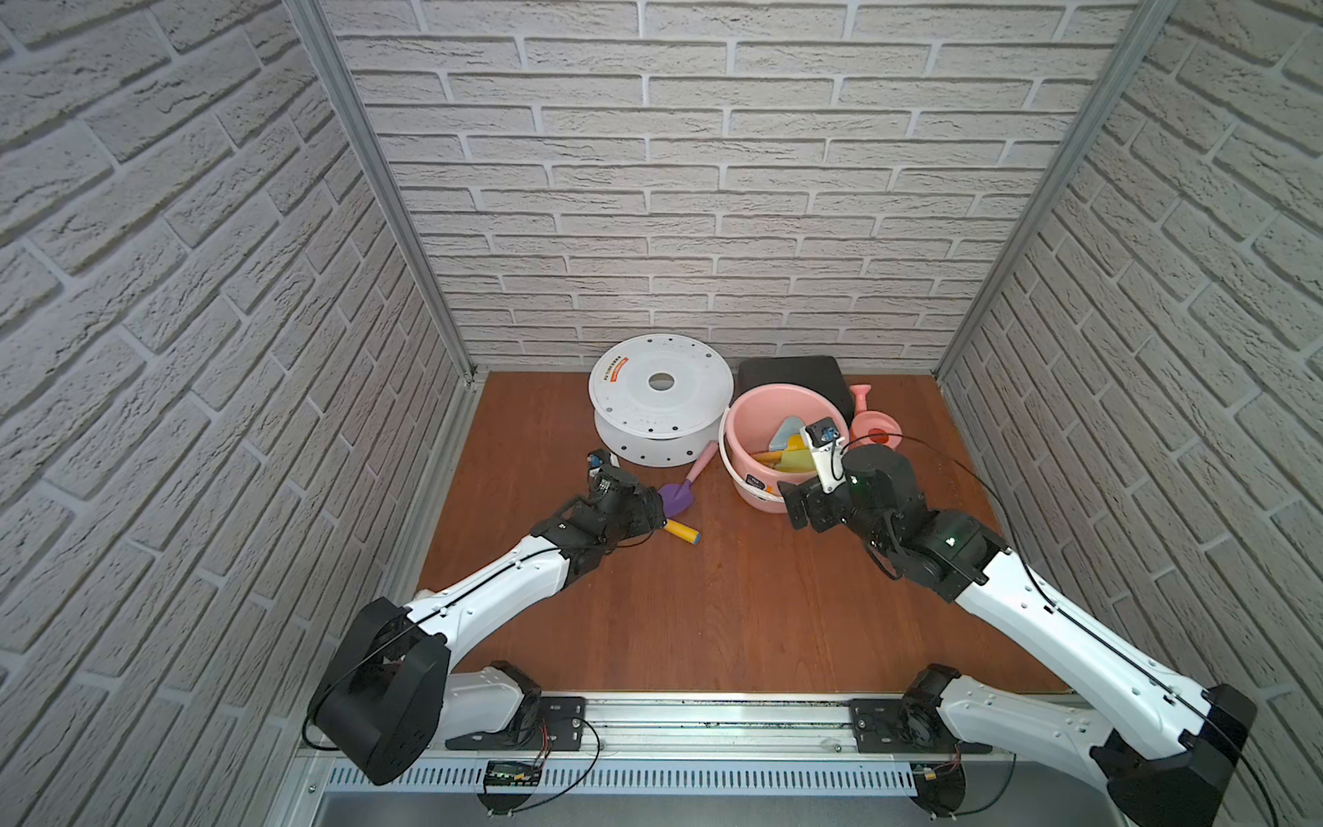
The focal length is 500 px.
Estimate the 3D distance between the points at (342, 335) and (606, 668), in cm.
68.6
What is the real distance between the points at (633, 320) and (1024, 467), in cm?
86.5
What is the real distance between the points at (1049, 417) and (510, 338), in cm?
113.2
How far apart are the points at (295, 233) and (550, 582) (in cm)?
61.1
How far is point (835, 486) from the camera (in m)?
0.646
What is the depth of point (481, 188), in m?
0.919
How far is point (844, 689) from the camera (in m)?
0.791
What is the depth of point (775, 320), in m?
1.149
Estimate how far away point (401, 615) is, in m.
0.445
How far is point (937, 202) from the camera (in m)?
0.939
